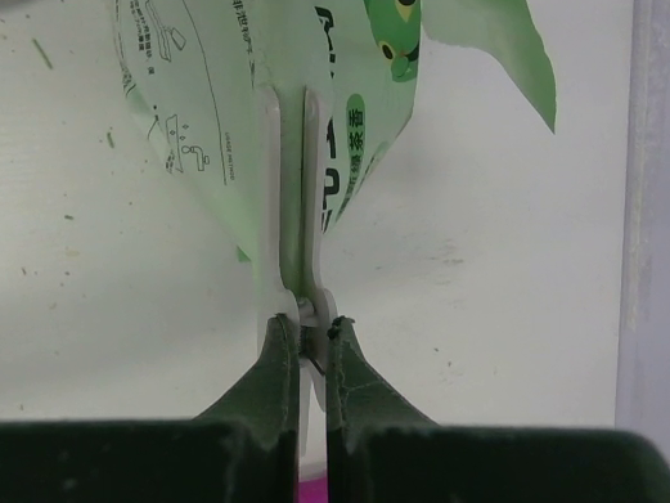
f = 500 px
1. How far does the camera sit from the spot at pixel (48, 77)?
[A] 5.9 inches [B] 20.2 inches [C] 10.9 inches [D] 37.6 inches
C
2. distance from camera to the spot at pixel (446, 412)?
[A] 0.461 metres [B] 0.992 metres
A
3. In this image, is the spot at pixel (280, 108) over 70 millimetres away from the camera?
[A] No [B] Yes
B
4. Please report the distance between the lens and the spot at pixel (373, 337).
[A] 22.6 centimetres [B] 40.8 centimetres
B
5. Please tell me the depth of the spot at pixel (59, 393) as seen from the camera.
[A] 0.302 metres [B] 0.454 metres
A
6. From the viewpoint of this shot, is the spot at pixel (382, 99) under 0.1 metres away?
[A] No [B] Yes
A
